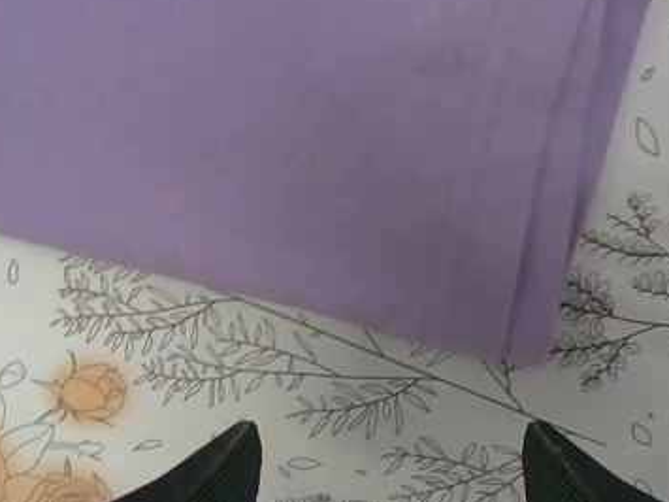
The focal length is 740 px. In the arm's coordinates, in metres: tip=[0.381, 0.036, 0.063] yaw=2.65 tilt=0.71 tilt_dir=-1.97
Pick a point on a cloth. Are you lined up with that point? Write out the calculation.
Cloth: at (351, 80)
Spot straight below the gripper: (408, 381)
Gap right in the picture ≈ -0.014 m
Gap up in the picture ≈ 0.077 m
Picture right, in the arm's axes = (cos(yaw), sin(yaw)) = (cos(2.65), sin(2.65)) = (-0.882, 0.472)
Picture up, in the arm's axes = (-sin(yaw), cos(yaw)) = (-0.472, -0.882)
Move = gap right * picture right + gap up * picture up = -0.014 * (-0.882, 0.472) + 0.077 * (-0.472, -0.882) = (-0.024, -0.075) m
New position = tip + move = (0.381, 0.036) + (-0.024, -0.075) = (0.357, -0.039) m
Distance to move = sqrt((-0.024)^2 + (-0.075)^2) = 0.079 m
Lined up (within 0.02 m)? 0.079 >= 0.02, so no
